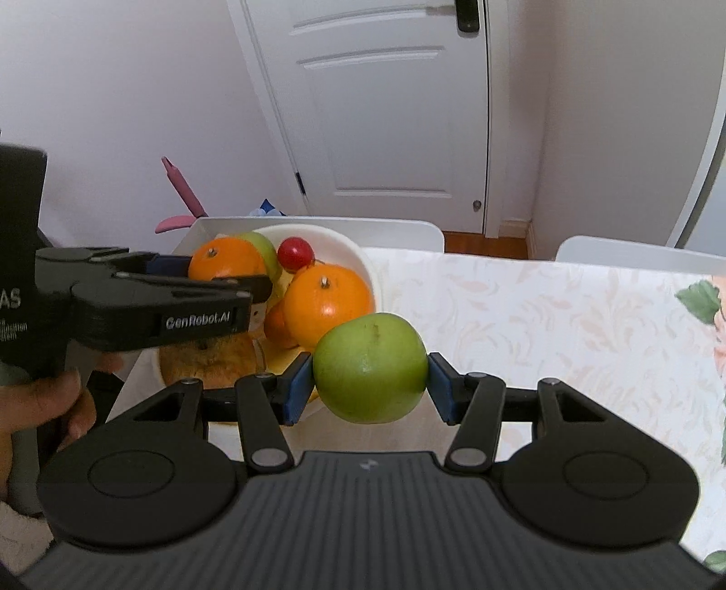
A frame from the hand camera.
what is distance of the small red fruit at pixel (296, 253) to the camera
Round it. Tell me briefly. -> The small red fruit at pixel (296, 253) sits 29 centimetres from the camera.
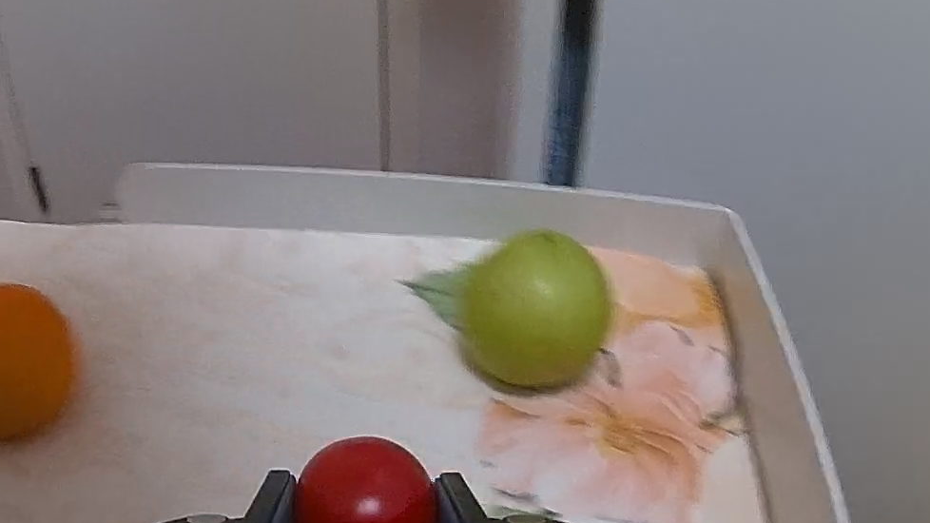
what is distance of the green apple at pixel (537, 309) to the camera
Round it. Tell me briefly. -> The green apple at pixel (537, 309) sits 22 centimetres from the camera.
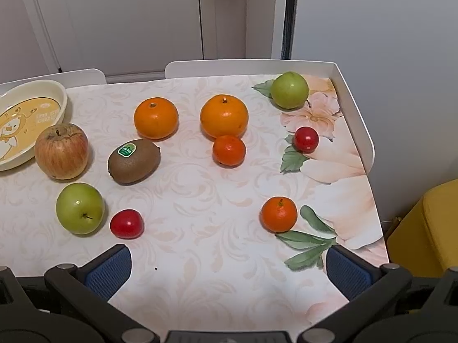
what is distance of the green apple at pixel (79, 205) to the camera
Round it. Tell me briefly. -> The green apple at pixel (79, 205) sits 29 centimetres from the camera.
